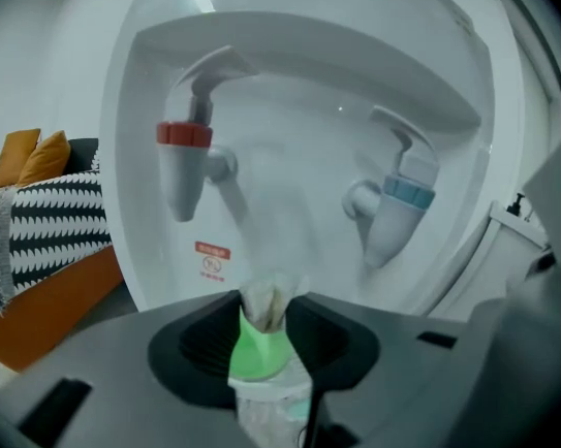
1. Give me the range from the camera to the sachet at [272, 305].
about 0.094 metres
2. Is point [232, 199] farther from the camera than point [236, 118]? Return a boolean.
true
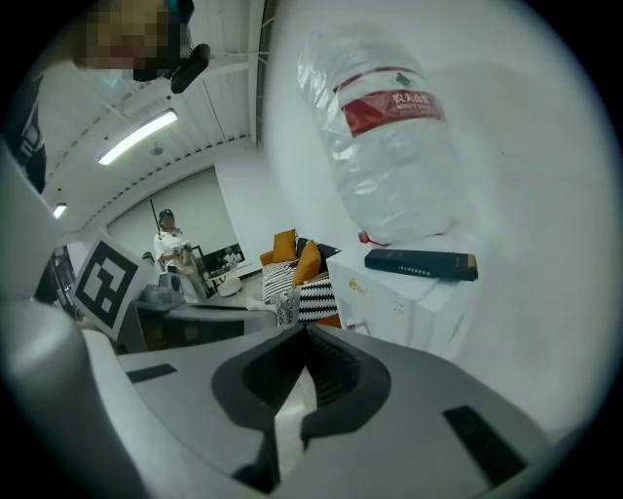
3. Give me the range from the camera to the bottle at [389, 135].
about 0.160 metres
